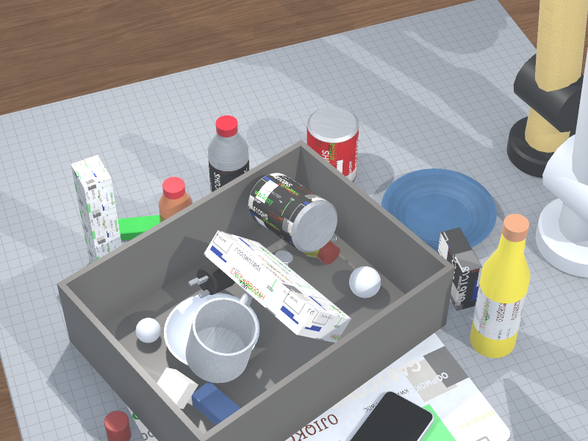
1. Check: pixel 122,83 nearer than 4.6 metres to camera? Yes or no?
yes
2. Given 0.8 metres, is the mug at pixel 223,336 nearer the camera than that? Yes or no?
no
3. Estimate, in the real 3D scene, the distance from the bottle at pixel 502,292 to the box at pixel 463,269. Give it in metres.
around 0.10 metres
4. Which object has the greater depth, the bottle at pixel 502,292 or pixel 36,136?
pixel 36,136
